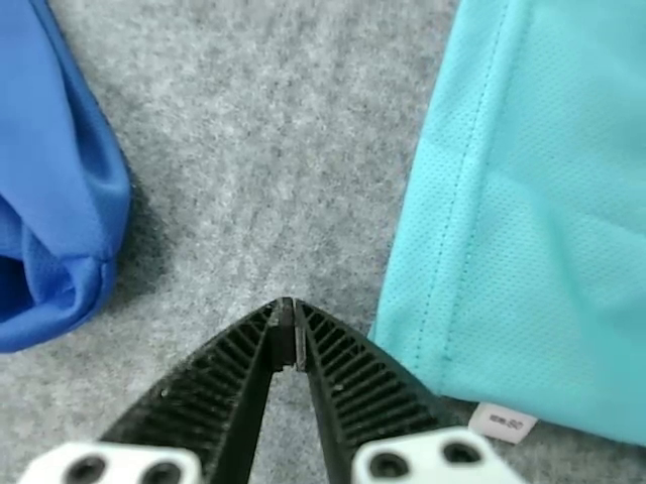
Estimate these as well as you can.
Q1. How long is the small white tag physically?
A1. 0.6 inches.

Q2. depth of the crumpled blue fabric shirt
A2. 4.5 inches.

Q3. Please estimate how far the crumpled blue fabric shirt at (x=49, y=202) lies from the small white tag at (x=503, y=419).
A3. 5.2 inches.

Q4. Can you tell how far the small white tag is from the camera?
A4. 5.0 inches.

